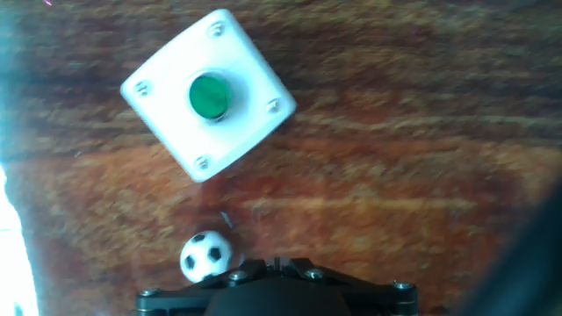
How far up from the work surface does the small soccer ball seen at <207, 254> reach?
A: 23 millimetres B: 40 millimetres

B

